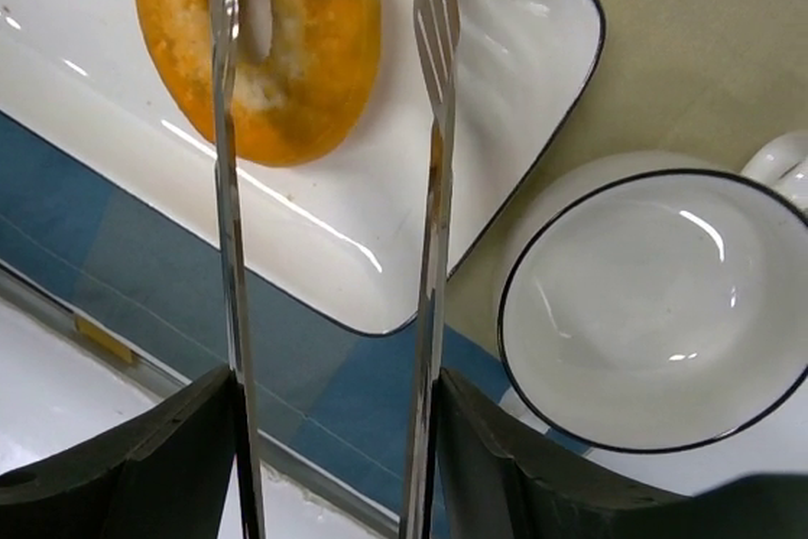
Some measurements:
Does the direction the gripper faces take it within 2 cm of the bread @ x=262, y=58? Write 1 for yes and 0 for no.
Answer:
0
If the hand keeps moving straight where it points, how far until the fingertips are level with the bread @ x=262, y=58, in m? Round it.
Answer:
Something like 0.11 m.
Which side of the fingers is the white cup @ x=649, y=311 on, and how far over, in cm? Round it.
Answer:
I'd say 13 cm right.
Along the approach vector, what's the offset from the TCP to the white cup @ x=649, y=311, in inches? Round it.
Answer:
3 in along the approach axis.
